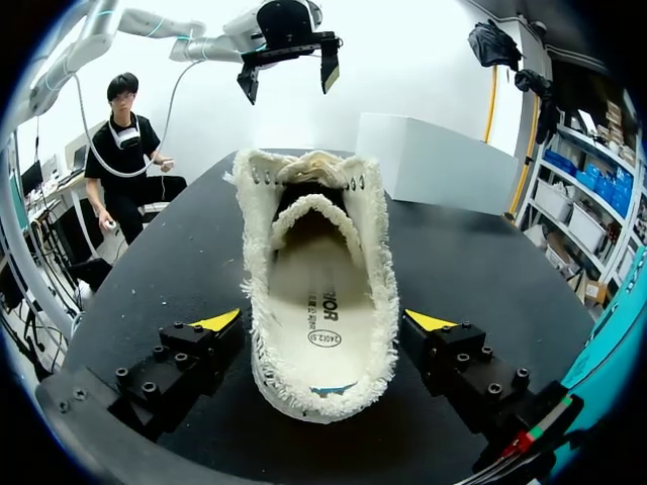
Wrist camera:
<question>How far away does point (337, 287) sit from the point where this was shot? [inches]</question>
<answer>5.1 inches.</answer>
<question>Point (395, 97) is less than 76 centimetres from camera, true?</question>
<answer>No.</answer>
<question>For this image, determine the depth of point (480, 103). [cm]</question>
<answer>121.8 centimetres.</answer>
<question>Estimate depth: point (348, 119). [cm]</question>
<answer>134.6 centimetres.</answer>
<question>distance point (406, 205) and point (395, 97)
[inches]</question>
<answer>55.4 inches.</answer>
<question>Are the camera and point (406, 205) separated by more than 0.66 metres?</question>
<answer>No.</answer>
